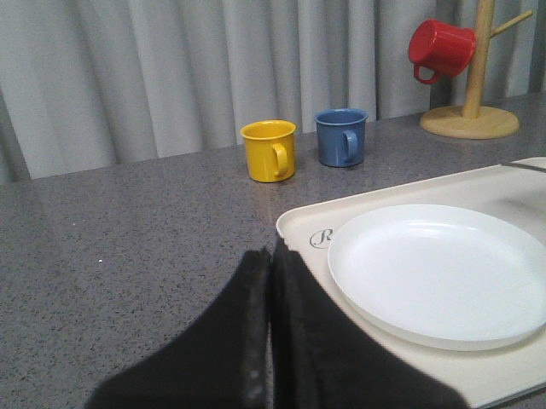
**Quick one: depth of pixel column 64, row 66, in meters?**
0.610 m

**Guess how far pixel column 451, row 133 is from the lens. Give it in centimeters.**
68.1 cm

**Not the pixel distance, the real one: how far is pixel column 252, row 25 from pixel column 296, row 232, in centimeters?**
38.2 cm

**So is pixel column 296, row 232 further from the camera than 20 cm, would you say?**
yes

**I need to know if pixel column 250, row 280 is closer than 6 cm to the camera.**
no

